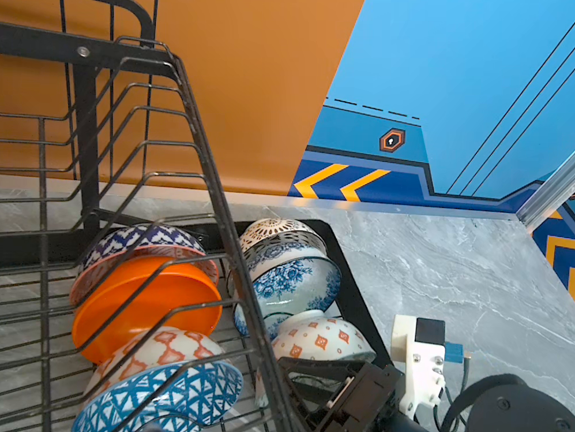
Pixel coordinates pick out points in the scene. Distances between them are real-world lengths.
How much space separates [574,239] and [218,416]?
2.570 ft

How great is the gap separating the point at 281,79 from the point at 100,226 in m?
0.25

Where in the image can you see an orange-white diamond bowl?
(161,351)

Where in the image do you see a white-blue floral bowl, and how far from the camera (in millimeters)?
(292, 276), 455 millimeters

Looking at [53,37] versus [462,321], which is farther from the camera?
[462,321]

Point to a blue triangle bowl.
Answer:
(161, 407)

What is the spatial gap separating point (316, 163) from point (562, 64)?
1.355 ft

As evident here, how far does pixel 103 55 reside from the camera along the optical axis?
27.4cm

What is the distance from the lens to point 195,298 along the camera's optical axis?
1.157ft

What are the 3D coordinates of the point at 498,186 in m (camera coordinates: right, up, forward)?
(0.441, 0.058, 0.747)

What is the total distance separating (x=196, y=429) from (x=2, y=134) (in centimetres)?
35.8

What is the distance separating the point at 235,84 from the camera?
0.48 m

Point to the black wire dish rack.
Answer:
(196, 135)

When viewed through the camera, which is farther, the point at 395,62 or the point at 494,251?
the point at 494,251

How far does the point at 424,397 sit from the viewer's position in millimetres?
269

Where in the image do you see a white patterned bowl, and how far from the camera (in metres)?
(322, 338), 0.341 metres

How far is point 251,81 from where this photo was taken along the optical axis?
482 millimetres

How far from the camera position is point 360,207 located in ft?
2.16

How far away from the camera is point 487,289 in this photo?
0.61 m

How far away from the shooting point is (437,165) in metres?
0.66

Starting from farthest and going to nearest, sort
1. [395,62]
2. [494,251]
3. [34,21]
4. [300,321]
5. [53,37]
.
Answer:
1. [494,251]
2. [395,62]
3. [34,21]
4. [300,321]
5. [53,37]

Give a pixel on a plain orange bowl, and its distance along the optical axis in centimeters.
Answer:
(145, 305), 32.5 centimeters

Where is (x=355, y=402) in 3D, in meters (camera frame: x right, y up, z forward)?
(0.045, -0.113, 0.243)
